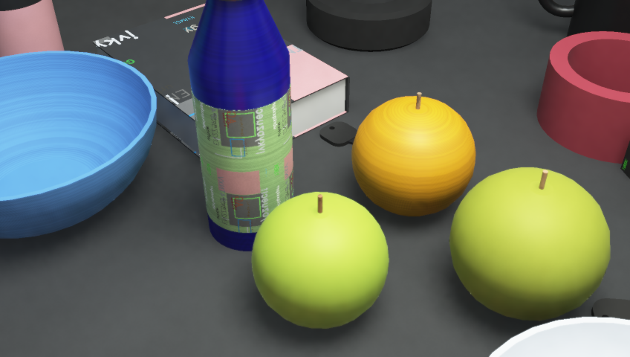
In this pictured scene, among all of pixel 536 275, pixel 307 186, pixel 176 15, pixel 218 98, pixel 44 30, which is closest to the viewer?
pixel 536 275

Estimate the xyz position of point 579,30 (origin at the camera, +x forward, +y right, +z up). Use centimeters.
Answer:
(59.7, 22.0, 12.3)

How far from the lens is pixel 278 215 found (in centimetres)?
35.6

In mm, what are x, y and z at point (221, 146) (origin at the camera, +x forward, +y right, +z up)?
(376, -49, 17)

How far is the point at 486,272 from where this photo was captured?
0.347 m

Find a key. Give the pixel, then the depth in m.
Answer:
(338, 134), 0.510 m

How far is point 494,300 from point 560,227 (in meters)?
0.049

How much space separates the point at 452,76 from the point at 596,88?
132 millimetres

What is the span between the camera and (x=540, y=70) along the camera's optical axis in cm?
58.5

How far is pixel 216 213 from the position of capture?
1.350 feet

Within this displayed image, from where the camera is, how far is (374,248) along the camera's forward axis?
0.348 m

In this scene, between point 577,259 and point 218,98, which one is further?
point 218,98

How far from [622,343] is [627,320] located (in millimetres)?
11

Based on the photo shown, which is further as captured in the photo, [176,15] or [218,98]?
[176,15]

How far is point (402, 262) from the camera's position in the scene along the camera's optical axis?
0.414 meters

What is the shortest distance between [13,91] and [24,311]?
17.6 cm

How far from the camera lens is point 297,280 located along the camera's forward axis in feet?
1.107

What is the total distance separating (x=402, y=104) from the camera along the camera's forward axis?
0.420 metres
